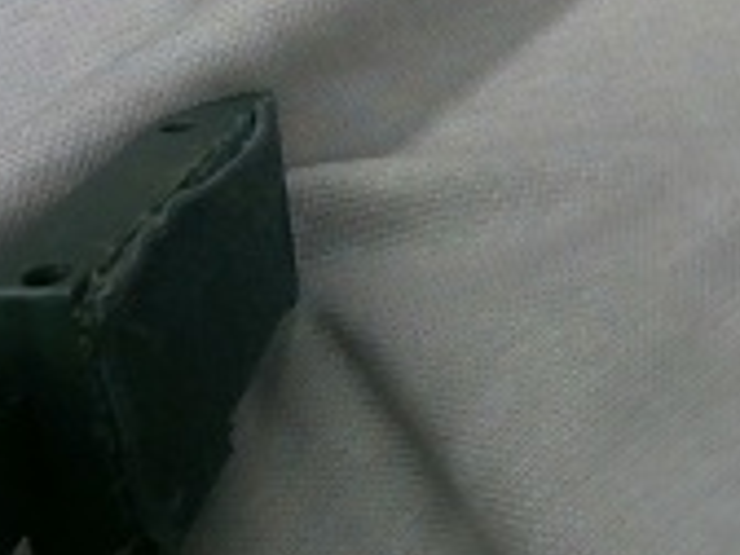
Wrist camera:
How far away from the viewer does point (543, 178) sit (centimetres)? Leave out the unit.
11.5

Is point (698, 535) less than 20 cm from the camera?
yes

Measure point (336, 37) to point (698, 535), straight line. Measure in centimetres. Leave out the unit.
7.2

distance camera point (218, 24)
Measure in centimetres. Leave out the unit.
11.9

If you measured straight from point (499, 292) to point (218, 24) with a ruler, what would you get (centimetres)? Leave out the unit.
4.7

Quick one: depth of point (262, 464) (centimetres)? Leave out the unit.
11.1

